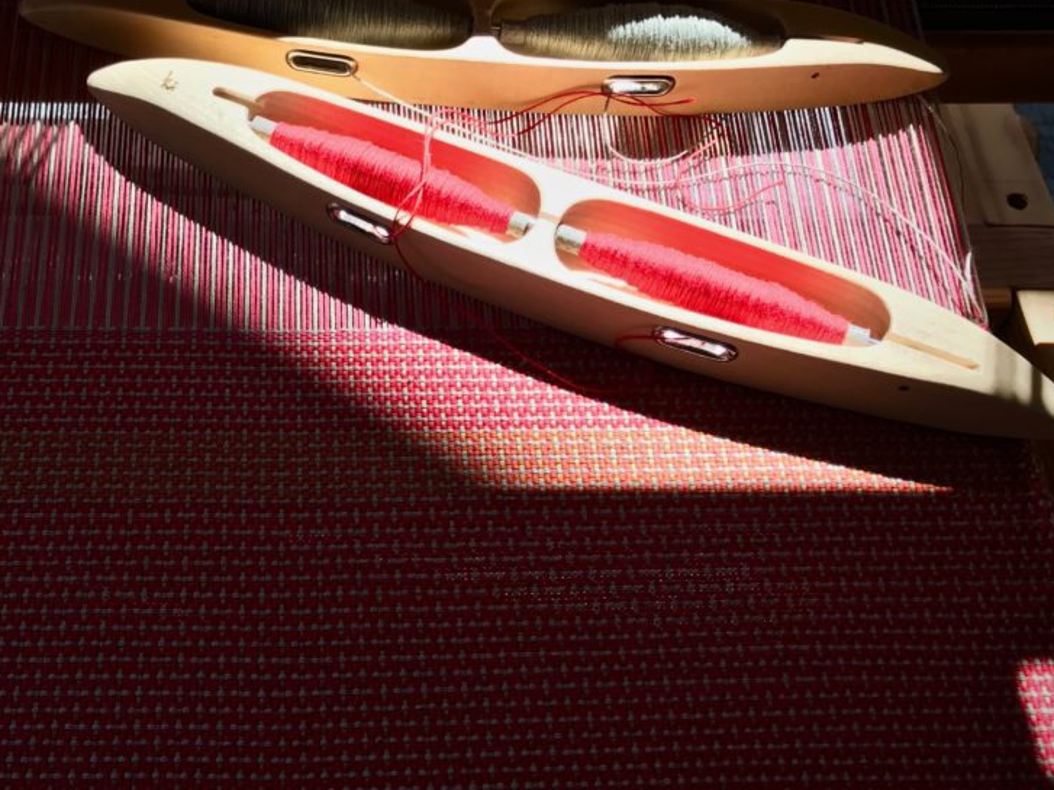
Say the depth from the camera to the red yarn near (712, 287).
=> roughly 653 millimetres
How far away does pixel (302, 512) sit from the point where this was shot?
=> roughly 662 millimetres
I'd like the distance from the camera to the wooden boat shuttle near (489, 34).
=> roughly 712 millimetres
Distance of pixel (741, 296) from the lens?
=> roughly 652 millimetres
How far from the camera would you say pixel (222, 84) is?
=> roughly 686 millimetres
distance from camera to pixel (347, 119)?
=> roughly 688 millimetres
